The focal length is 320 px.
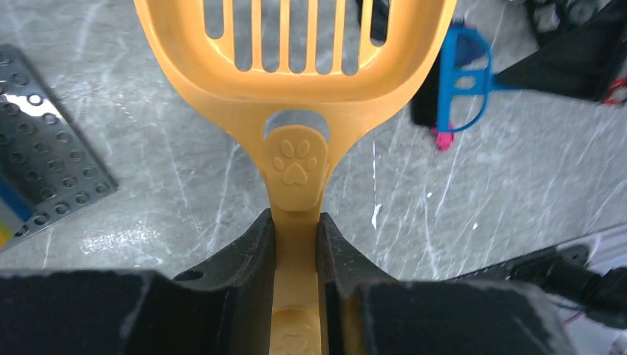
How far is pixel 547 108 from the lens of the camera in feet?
1.587

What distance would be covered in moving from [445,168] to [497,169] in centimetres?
10.0

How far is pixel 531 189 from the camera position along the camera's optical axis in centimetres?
50.2

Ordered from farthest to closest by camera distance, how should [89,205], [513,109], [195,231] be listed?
[513,109], [195,231], [89,205]

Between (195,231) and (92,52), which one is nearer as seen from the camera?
(92,52)

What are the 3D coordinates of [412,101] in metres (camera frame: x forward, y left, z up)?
(0.383, -0.120, 0.093)

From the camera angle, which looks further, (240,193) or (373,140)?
(373,140)

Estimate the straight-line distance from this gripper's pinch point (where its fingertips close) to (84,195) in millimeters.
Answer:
210

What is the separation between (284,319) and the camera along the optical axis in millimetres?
135

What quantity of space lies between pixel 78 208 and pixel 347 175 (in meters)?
0.260

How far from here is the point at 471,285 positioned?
0.035 m

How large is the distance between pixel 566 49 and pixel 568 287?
41.9cm

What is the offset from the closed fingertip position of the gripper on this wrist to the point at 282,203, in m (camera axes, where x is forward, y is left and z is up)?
(-0.028, 0.005, 0.009)

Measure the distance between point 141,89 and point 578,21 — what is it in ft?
1.851

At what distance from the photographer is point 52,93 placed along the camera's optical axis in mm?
253

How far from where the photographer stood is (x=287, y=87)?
0.128 meters

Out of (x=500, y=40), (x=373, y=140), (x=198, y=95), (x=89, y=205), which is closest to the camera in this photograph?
(x=198, y=95)

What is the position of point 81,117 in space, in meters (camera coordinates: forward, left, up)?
(0.264, 0.193, 0.052)

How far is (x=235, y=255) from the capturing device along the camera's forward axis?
0.091 meters

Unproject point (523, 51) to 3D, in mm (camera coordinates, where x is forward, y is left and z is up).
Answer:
(443, -296, 180)

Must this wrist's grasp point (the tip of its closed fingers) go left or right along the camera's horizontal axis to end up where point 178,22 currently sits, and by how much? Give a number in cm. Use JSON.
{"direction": "left", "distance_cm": 4.4}

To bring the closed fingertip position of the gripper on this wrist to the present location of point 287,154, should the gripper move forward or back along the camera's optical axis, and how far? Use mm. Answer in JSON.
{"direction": "back", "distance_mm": 36}

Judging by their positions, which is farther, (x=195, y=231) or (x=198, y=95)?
(x=195, y=231)

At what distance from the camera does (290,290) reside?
134mm

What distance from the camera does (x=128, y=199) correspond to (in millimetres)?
288

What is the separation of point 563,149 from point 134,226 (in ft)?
2.049

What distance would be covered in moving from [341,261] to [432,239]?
0.390 m
